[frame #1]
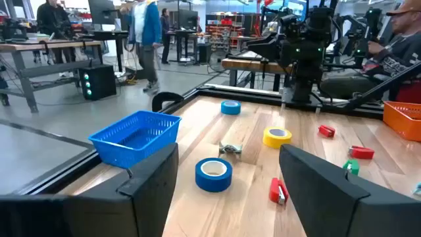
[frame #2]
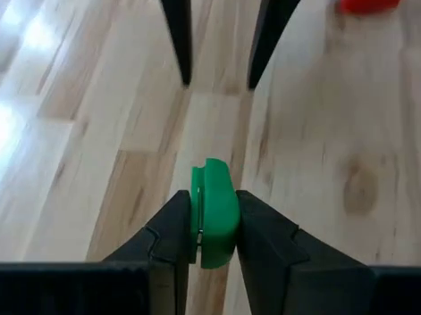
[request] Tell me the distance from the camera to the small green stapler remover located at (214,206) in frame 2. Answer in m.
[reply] By my estimate, the small green stapler remover located at (214,206) in frame 2 is 0.09m from the camera.
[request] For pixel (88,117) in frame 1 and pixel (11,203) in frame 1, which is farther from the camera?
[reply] As for pixel (88,117) in frame 1 and pixel (11,203) in frame 1, the farther away is pixel (88,117) in frame 1.
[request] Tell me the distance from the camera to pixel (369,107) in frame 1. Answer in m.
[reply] From the lens, pixel (369,107) in frame 1 is about 0.70m away.
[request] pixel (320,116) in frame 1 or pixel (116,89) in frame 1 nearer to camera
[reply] Measured from the camera, the closer of pixel (320,116) in frame 1 and pixel (116,89) in frame 1 is pixel (320,116) in frame 1.
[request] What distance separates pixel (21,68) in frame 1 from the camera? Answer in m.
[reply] Pixel (21,68) in frame 1 lies at roughly 2.45m from the camera.
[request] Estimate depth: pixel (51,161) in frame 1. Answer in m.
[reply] The estimated depth of pixel (51,161) in frame 1 from the camera is 1.71m.
